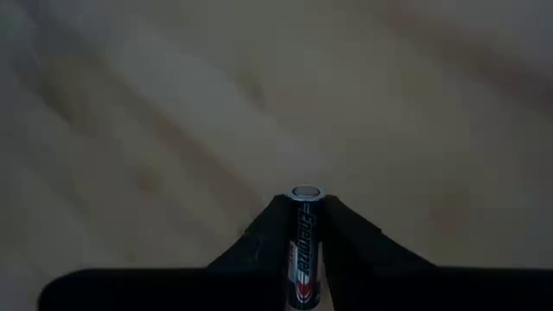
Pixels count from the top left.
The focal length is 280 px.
Prompt: At which pixel can you see the Energizer battery, and how far away, in cm? Not visible? Then just say NOT_FOUND.
Response: (305,238), 10 centimetres

